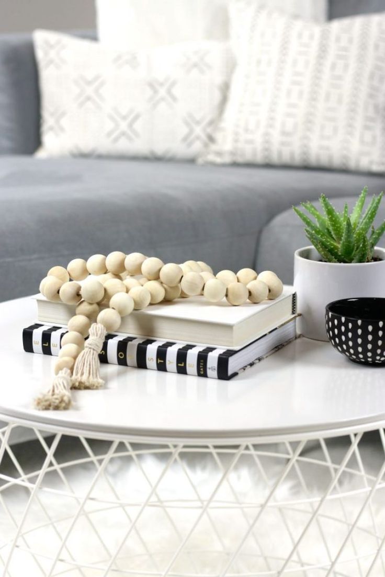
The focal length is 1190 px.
Operator: What's the overall length of the white throw pillow at (128, 96) (m)?
Robot: about 0.46m
Operator: Longest visible extent of the cotton tassel at (89, 360) (m)?
Robot: about 0.08m
